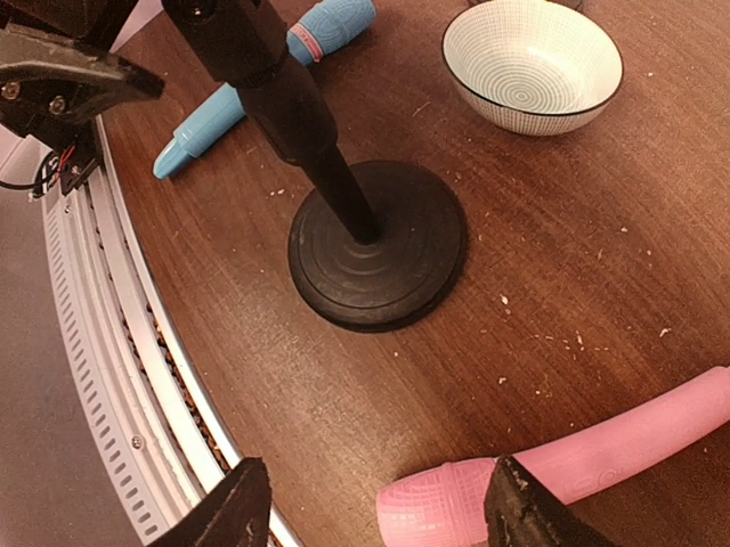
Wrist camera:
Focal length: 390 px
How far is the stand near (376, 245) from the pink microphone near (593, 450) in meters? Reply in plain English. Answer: Roughly 0.161m.
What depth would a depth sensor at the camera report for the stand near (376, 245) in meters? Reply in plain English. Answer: 0.224m.
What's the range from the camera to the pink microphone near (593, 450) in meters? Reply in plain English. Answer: Its depth is about 0.148m.
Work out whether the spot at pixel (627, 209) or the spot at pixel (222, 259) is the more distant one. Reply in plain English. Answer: the spot at pixel (222, 259)
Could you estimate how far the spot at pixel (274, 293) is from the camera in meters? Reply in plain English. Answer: Estimated at 0.245m.
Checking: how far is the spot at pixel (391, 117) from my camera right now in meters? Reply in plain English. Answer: 0.265m.
